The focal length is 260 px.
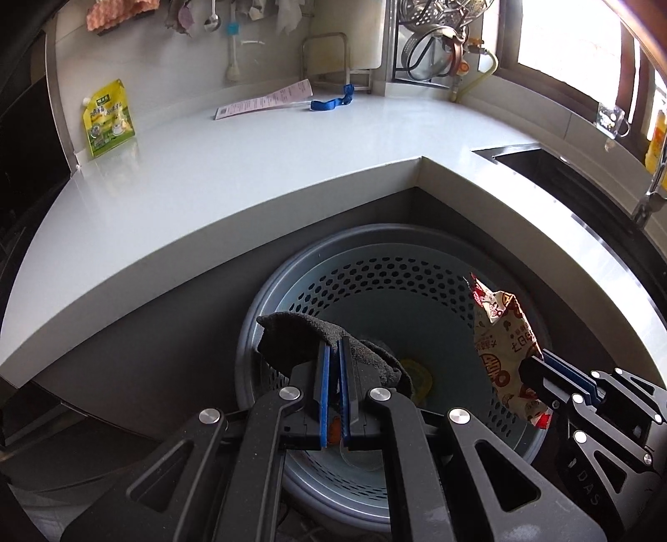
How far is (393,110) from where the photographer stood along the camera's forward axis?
38.6cm

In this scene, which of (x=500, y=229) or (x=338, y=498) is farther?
(x=500, y=229)

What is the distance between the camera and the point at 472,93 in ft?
1.784

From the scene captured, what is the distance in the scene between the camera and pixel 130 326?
152 millimetres

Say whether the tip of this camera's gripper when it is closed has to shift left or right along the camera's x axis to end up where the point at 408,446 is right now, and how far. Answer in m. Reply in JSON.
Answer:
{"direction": "right", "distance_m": 0.020}

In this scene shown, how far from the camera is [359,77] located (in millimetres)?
479

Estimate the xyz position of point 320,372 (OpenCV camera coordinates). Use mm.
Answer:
(-5, 35, 91)

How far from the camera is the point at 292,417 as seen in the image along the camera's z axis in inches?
2.81

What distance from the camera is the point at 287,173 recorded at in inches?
7.58

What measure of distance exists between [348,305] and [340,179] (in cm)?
16.3

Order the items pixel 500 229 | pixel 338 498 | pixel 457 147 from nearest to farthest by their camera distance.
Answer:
1. pixel 338 498
2. pixel 500 229
3. pixel 457 147

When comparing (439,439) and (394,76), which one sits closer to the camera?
(439,439)

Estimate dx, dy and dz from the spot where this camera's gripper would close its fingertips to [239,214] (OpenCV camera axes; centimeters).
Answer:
(-6.3, -7.8, 3.0)

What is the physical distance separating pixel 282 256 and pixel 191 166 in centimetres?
13.9

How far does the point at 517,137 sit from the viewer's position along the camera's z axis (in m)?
0.401

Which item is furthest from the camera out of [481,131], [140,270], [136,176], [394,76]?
[394,76]

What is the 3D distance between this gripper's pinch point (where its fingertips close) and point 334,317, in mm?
179

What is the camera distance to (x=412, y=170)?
236 mm

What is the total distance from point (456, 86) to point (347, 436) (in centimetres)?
87.2

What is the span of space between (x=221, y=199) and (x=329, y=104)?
0.306 meters

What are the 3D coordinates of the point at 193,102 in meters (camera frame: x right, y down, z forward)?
(-0.362, -0.455, 0.468)

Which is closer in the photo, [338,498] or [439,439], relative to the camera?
[439,439]

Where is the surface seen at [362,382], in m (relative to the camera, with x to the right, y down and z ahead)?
(0.010, 0.037, 0.086)

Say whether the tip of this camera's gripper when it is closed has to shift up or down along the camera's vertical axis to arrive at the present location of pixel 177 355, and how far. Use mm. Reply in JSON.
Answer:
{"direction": "down", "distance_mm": 38}

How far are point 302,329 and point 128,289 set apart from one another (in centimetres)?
12.6

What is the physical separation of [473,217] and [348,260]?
0.134 metres

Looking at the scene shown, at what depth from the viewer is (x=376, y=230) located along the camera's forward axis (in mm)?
245
